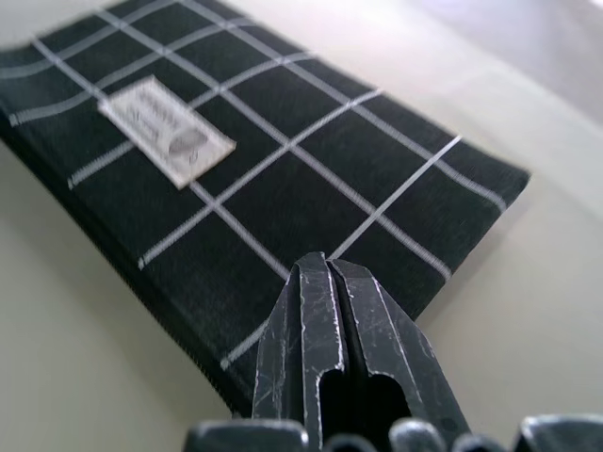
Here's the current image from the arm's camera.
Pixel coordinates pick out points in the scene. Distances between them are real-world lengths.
Input: Quick check: how far is pixel column 294, row 81 from pixel column 257, row 50? Use a full sentence.
Output: The actual distance between pixel column 294, row 81 and pixel column 257, row 50 is close to 2.7 cm.
Input: Which is nearer to the camera, would you say: pixel column 332, row 351 or pixel column 294, row 81? Use a full sentence.
Output: Of pixel column 332, row 351 and pixel column 294, row 81, nearest the camera position is pixel column 332, row 351.
Input: How far is pixel column 257, row 50 from me, looking through this camera? Use a full sentence.
Output: The distance between the lens and pixel column 257, row 50 is 16.8 cm.
Input: Are the camera and pixel column 38, row 106 separated by more than 11 cm? (Y/N)
Output: Y
Input: whats closer to the camera pixel column 29, row 56 or pixel column 144, row 256
Use a full sentence.
Output: Of the two, pixel column 29, row 56 and pixel column 144, row 256, the one nearest the camera is pixel column 144, row 256.
Input: What distance separates pixel column 38, row 106 from pixel column 211, row 29? Use a full sentence.
Output: The distance of pixel column 38, row 106 from pixel column 211, row 29 is about 8.3 cm.
Input: how far between pixel column 332, row 351 and pixel column 29, row 56
Use a full sentence.
Output: The segment joining pixel column 332, row 351 and pixel column 29, row 56 has a length of 18.6 cm.
